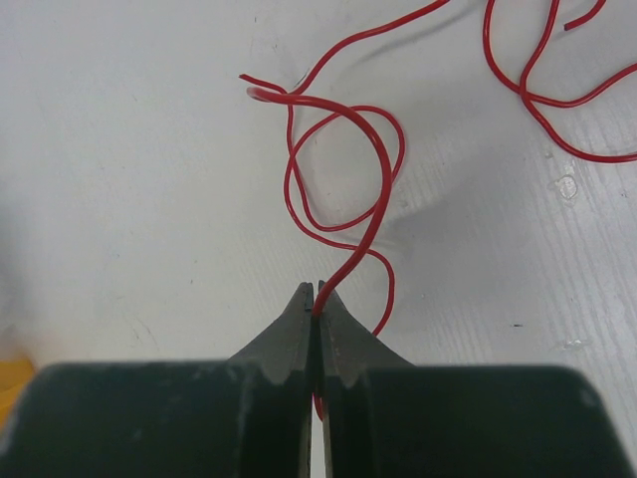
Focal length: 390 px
| true distance the spot at pixel (x=560, y=386) to the spot at pixel (x=1, y=135) | 47 cm |
| d(the spot at pixel (x=370, y=103), the spot at pixel (x=612, y=84)) | 11 cm |
| the spot at pixel (x=560, y=386) depth from viewpoint | 3 cm |
| the spot at pixel (x=612, y=84) depth | 16 cm |
